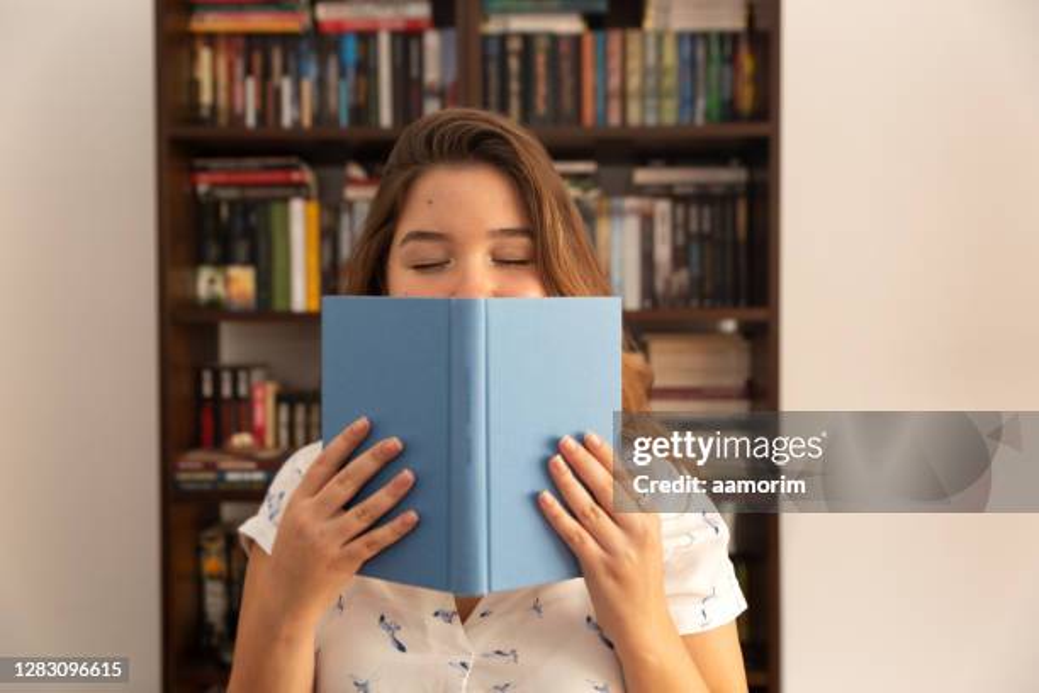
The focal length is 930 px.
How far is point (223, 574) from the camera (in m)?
1.901
